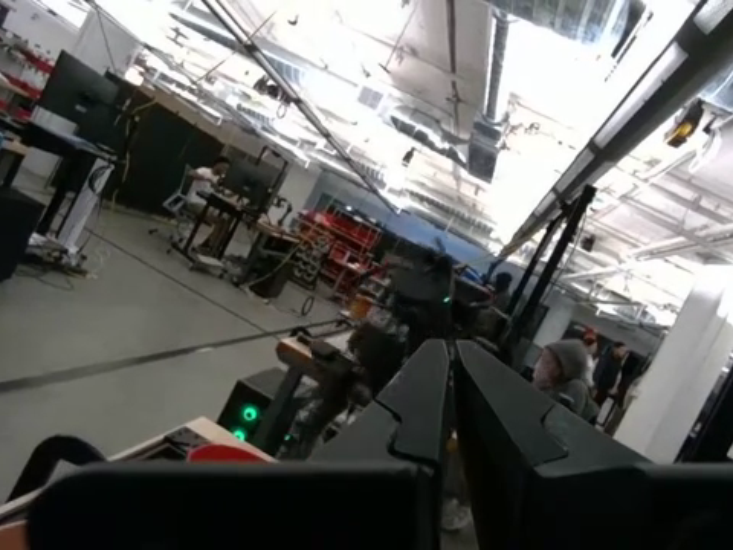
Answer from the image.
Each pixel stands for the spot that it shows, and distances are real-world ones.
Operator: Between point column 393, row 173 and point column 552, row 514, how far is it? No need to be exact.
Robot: 6.1m
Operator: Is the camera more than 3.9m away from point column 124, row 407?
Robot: No
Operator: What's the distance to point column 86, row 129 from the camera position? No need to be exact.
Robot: 4.0m
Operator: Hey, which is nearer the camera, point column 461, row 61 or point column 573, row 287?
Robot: Point column 461, row 61
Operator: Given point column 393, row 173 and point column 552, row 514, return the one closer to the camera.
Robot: Point column 552, row 514
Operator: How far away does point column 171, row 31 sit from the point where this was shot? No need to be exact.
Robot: 5.8m
